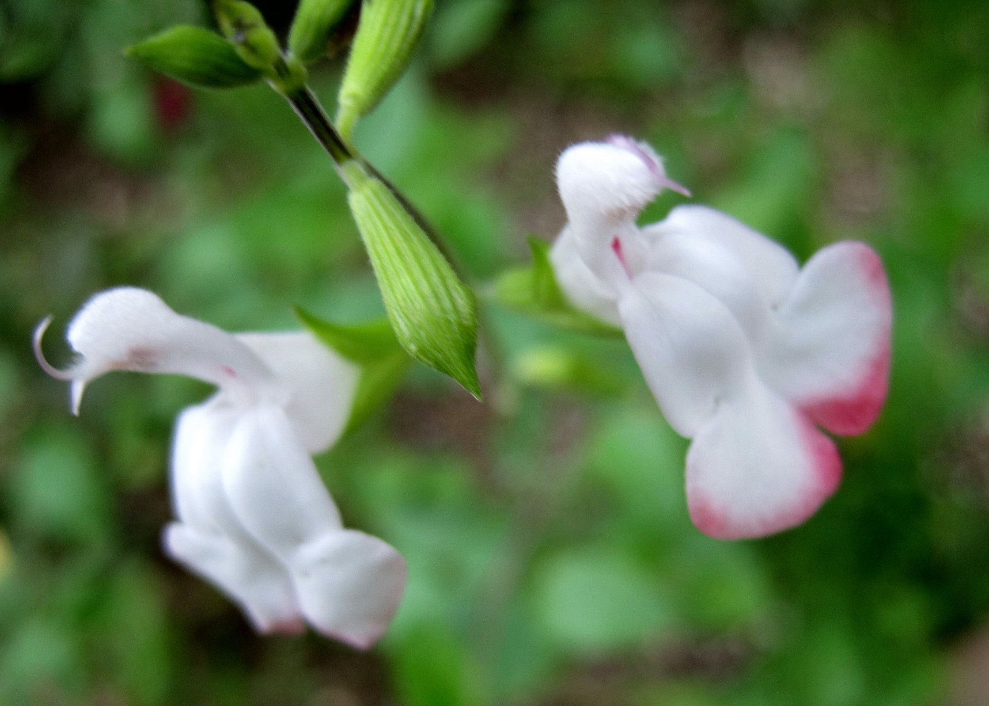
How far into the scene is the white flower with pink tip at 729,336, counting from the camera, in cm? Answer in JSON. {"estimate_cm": 6.5}
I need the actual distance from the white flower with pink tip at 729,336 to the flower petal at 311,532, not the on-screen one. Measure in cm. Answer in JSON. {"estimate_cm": 2.3}
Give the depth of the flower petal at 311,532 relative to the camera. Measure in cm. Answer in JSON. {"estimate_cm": 6.9}
